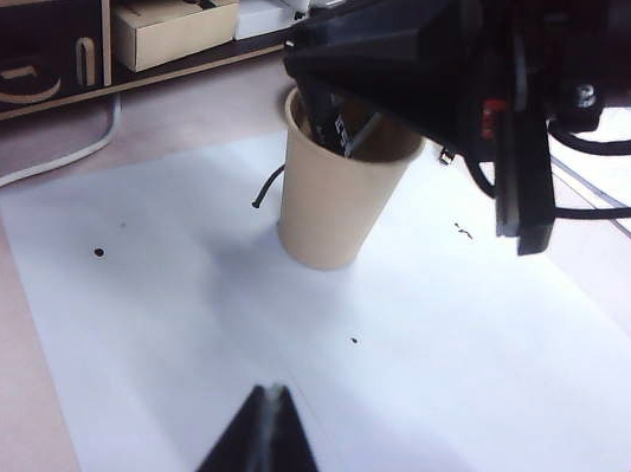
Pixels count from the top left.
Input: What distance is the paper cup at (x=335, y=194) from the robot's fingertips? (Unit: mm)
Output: 179 mm
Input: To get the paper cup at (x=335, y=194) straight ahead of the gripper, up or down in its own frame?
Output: down
